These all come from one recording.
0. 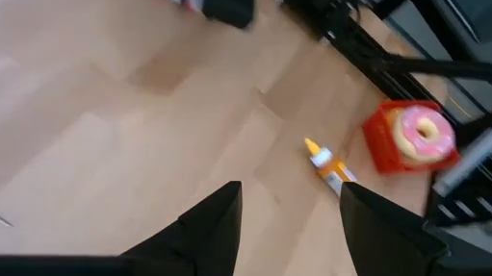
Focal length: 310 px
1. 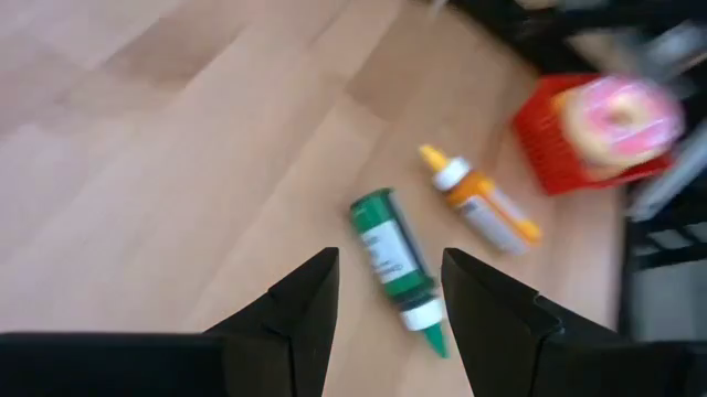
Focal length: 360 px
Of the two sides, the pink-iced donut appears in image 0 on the right.
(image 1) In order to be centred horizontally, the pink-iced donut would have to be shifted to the left.
